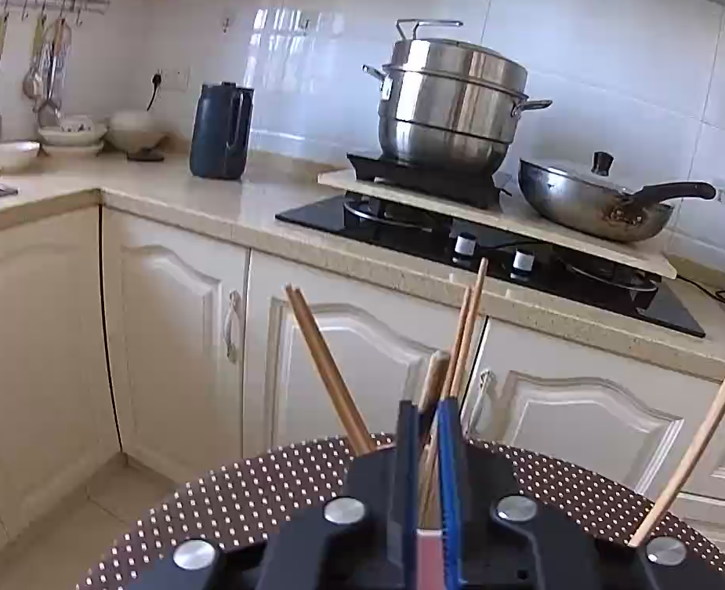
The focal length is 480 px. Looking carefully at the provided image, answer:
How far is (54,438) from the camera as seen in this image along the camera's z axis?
0.914m

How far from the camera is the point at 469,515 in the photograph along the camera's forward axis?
0.078m

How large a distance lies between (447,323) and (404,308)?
6.8 cm

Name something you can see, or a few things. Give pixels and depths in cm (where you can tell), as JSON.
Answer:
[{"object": "steamer pot", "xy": [454, 104], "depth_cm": 79.9}, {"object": "pink cup", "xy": [430, 572]}, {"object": "hob", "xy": [493, 250]}, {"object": "chopstick", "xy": [434, 376]}, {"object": "round brown dotted table", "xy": [230, 521], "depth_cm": 34.4}, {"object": "dark kettle", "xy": [220, 132], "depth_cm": 105.4}]

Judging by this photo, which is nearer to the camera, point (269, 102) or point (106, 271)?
point (106, 271)

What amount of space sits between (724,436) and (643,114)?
2.580ft

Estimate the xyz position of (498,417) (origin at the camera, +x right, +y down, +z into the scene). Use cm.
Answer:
(21.3, 19.5, 73.0)

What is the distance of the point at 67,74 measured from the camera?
46.54 inches

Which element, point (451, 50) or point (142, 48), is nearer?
point (451, 50)

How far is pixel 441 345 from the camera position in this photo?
0.727m

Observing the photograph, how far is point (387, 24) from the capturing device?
3.764ft

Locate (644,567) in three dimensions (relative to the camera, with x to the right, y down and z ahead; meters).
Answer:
(0.043, 0.044, 0.058)

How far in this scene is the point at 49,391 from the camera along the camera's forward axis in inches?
34.75

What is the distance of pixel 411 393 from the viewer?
774mm

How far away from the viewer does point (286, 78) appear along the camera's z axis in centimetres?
130.0

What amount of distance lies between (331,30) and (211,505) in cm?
124.2

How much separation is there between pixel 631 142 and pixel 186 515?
1.175m

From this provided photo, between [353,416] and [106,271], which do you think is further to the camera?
[106,271]
